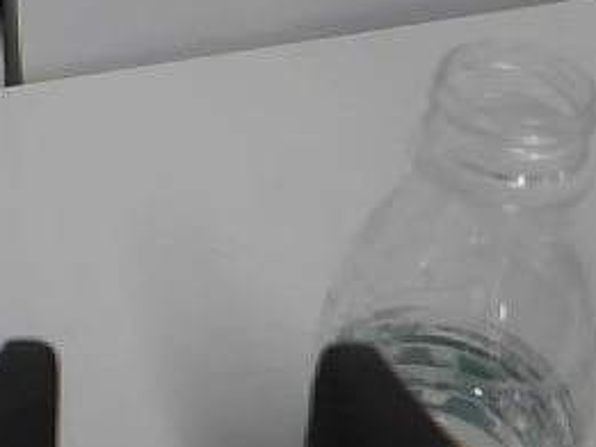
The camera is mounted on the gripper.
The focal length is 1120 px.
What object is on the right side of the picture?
A clear, uncapped bottle

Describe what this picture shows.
An open, transparent bottle with some liquid in it stands on a plain pale surface, with the dark tips of a gripper at the bottom edge.

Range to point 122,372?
around 37.6 cm

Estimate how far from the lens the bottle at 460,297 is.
around 22.5 cm

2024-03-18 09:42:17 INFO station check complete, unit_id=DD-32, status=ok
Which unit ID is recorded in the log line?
DD-32

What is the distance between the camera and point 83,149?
around 47.4 cm

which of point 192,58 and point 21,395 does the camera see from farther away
point 192,58

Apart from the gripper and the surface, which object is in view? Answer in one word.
Bottle

